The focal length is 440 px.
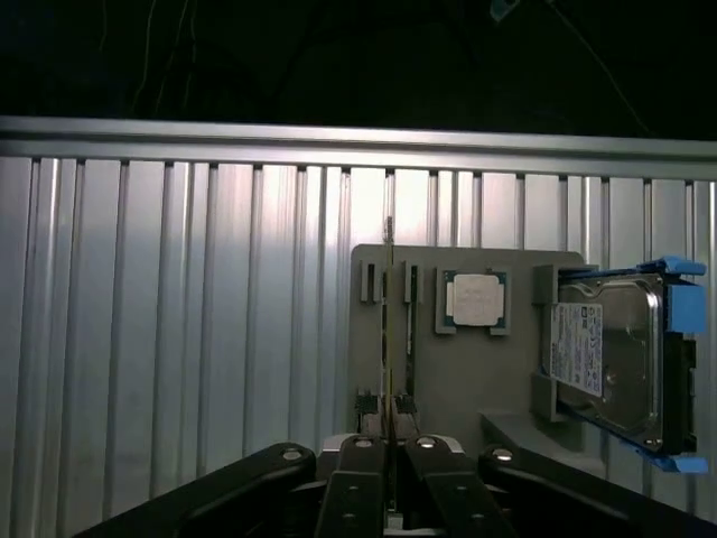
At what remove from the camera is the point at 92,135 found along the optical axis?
0.398m

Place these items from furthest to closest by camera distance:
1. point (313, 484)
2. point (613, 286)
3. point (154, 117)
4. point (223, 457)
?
point (154, 117) > point (223, 457) > point (613, 286) > point (313, 484)

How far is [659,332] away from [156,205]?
0.393 metres

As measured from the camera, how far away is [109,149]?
1.310 ft

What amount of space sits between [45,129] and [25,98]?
116.6cm

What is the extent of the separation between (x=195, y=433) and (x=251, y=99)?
1062mm

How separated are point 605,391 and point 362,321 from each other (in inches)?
7.47

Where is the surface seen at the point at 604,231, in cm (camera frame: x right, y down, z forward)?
(22.8, -4.0, 40.3)

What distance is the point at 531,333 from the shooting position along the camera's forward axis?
38.6cm

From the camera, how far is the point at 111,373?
0.384 m

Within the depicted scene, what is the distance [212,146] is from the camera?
400 millimetres

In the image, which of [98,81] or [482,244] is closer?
[482,244]

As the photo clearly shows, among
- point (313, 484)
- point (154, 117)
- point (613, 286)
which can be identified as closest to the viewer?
point (313, 484)

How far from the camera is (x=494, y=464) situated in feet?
0.324

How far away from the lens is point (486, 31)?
126.2cm

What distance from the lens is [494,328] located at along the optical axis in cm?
37.5

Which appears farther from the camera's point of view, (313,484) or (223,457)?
(223,457)

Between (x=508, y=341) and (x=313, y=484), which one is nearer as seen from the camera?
(x=313, y=484)

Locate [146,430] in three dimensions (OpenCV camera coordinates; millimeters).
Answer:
(-184, 136, 382)

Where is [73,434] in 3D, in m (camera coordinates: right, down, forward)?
(-0.247, 0.139, 0.379)

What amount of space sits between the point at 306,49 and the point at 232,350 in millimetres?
1094

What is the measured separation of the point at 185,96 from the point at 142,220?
1.015 metres

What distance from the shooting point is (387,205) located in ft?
1.318
